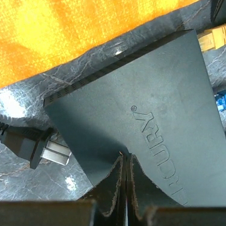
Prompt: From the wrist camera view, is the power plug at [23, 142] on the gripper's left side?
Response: yes

